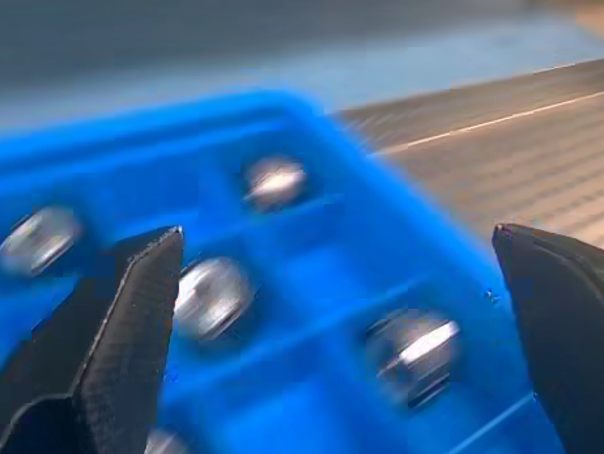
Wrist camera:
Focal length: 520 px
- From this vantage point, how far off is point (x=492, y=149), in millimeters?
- 374 mm.
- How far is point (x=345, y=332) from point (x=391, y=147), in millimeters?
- 189 mm.
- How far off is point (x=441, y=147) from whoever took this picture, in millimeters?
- 365 mm.
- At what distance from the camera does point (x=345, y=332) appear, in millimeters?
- 193 mm.
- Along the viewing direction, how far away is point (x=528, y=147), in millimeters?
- 386 mm.
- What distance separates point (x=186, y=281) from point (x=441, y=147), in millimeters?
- 231 mm.
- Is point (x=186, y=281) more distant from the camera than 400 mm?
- No.
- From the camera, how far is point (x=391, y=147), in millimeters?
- 351 mm.
